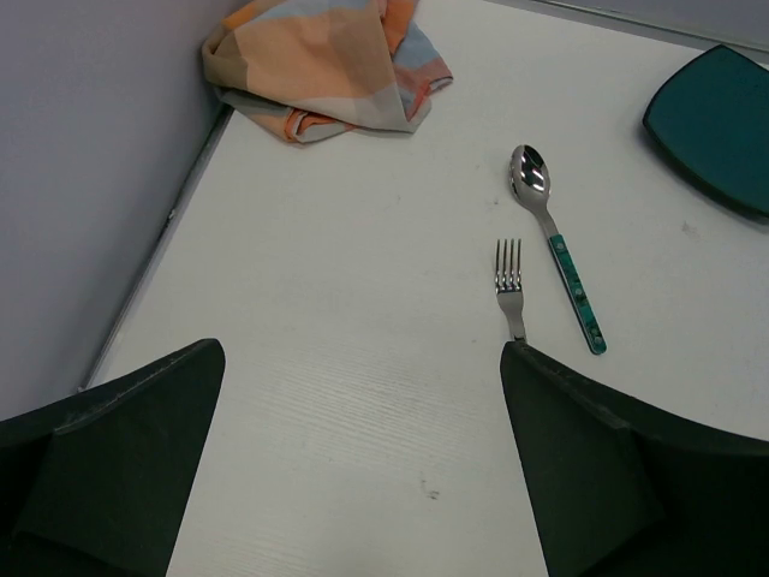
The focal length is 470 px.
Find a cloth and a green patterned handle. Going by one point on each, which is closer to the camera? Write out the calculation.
Cloth: at (314, 69), depth ≈ 46.6 cm
Green patterned handle: at (578, 295), depth ≈ 41.3 cm
Compare the depths: 41.3 < 46.6
Closer to the camera: green patterned handle
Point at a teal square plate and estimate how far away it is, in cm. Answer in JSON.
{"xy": [709, 114], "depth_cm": 47.6}
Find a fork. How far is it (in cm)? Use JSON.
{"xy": [508, 285], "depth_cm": 42.1}
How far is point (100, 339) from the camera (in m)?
0.421
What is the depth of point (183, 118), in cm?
47.0
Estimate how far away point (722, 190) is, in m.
0.444
